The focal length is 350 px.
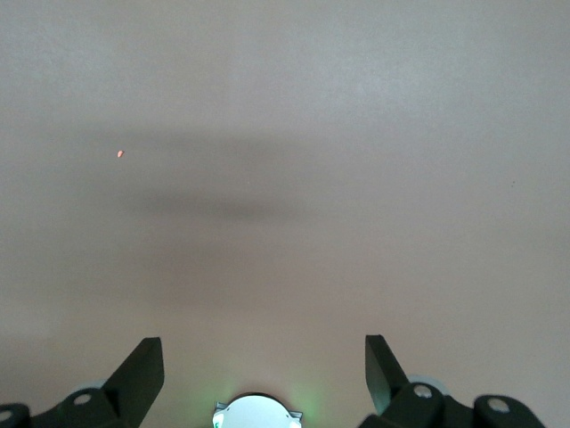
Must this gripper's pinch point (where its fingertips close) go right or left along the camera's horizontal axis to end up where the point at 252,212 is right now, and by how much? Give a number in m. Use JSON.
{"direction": "left", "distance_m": 0.050}

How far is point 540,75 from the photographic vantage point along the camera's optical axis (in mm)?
512

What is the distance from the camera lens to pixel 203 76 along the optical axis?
1.763ft

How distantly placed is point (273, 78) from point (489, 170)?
0.378 metres

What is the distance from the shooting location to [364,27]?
0.504m

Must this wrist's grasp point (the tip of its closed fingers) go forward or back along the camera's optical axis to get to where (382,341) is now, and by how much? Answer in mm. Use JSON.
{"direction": "back", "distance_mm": 23}

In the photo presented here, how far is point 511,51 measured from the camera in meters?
0.504

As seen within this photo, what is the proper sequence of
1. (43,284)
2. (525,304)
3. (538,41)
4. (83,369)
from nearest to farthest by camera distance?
(538,41) → (525,304) → (43,284) → (83,369)

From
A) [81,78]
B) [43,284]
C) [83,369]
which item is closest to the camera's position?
[81,78]

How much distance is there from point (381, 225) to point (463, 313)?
0.239m

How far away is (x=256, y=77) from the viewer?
0.534m

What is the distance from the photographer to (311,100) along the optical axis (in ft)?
1.771

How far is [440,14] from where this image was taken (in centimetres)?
49.5

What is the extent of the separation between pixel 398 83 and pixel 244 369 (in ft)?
1.990

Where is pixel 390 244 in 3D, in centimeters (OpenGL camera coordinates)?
(18.2, -5.2, -60.6)

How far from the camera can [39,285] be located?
0.671 meters

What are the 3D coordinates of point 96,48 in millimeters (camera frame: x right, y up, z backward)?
(-298, 261, -534)

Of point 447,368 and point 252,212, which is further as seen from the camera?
point 447,368

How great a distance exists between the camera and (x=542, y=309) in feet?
2.059

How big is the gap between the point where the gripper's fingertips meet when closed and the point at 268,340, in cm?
54.9

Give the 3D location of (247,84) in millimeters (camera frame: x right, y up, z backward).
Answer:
(-63, 205, -537)

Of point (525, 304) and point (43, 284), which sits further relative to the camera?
point (43, 284)

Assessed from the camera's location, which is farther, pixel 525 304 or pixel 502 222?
pixel 525 304

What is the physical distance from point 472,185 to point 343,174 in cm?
21.4

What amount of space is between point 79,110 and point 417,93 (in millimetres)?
544

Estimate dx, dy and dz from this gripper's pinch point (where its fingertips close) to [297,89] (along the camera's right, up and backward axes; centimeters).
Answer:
(2.6, 25.6, -37.2)
